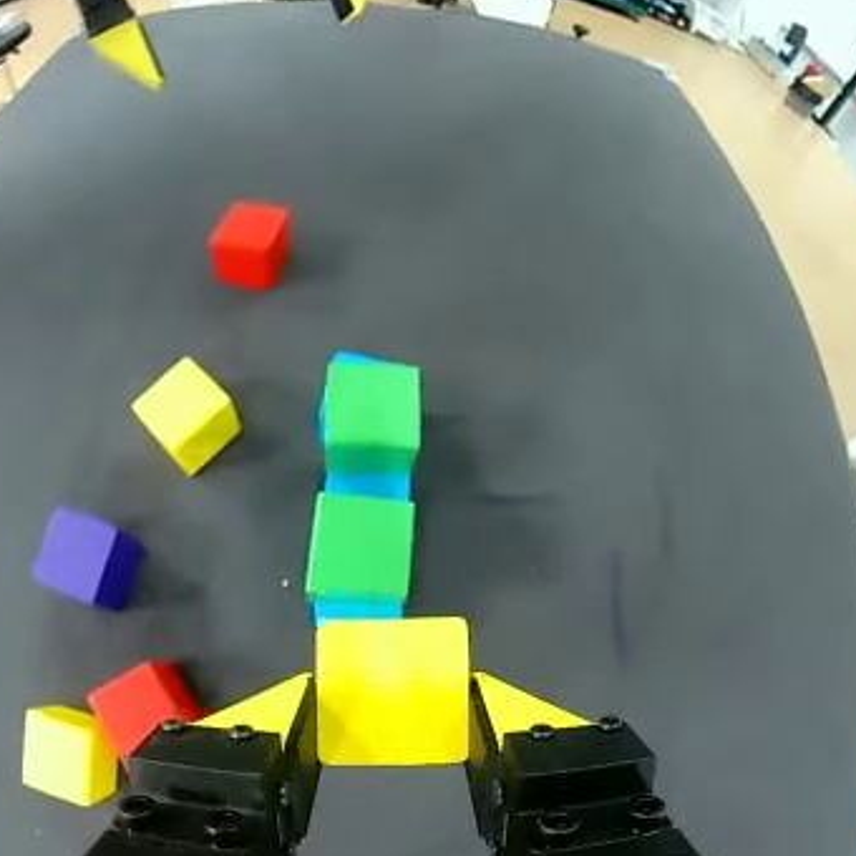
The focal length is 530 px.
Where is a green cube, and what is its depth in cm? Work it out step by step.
Position in the image: (358, 557)
Opposite edges: (356, 596), (364, 496)
Apparent size = √((364 - 356)² + (596 - 496)²) = 100 px
True size ≈ 3.0 cm
Depth = focal length · true size / apparent size = 530 · 3.0 / 100 = 15.9 cm
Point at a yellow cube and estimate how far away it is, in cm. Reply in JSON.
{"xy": [190, 416], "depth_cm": 18.9}
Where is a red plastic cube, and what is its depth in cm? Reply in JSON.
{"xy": [253, 235], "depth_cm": 22.1}
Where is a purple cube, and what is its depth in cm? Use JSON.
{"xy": [89, 557], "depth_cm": 16.6}
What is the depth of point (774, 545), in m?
0.242
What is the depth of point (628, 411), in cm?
25.2
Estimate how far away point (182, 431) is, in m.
0.186
